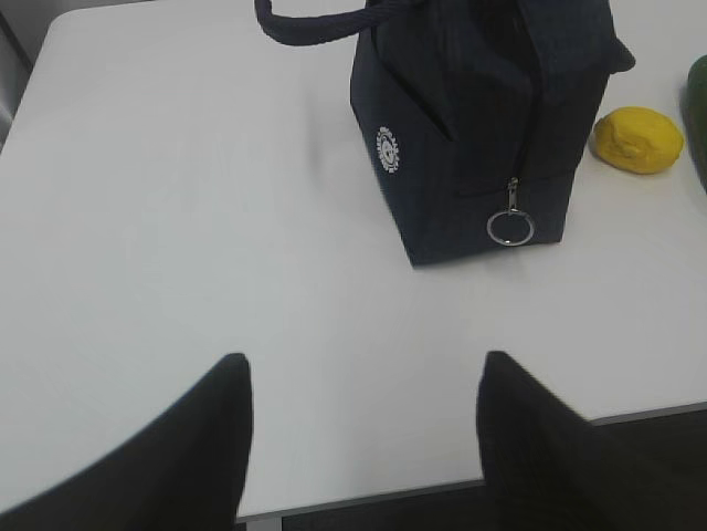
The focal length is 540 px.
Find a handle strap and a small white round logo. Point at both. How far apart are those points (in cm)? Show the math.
Handle strap: at (288, 30), depth ~ 33.0 cm
Small white round logo: at (389, 154), depth ~ 41.4 cm
Offset in the image plane ~ 9.0 cm
Depth offset = 41.4 - 33.0 = 8.4 cm
Distance = sqrt(offset in the image plane**2 + depth offset**2) = sqrt(9.0**2 + 8.4**2) = 12.3 cm
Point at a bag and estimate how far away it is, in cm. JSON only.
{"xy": [477, 94], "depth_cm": 30.5}
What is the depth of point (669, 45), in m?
0.573
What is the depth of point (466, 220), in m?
0.375
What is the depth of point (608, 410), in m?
0.354
